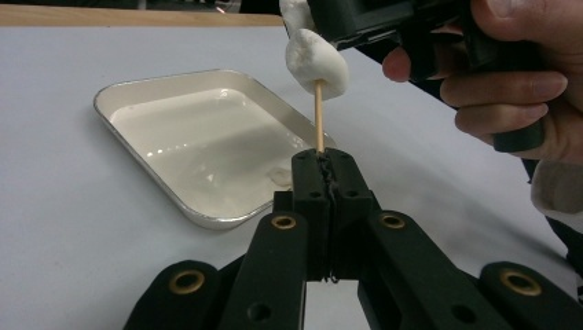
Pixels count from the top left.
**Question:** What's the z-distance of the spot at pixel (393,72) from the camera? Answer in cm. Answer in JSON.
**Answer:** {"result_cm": 17.8}

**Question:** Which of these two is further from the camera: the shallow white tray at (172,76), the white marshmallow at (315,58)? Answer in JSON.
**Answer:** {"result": "shallow white tray"}

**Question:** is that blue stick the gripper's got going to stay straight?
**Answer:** Stick's tan, not blue.

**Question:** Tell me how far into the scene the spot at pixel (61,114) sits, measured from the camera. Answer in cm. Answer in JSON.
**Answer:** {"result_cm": 21.1}

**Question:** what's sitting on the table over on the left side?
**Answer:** That's a shallow white tray with a rim.

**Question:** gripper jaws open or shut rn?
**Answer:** They're shut, pinching the thin stick.

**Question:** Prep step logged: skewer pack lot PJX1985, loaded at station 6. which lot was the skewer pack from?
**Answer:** Lot PJX1985

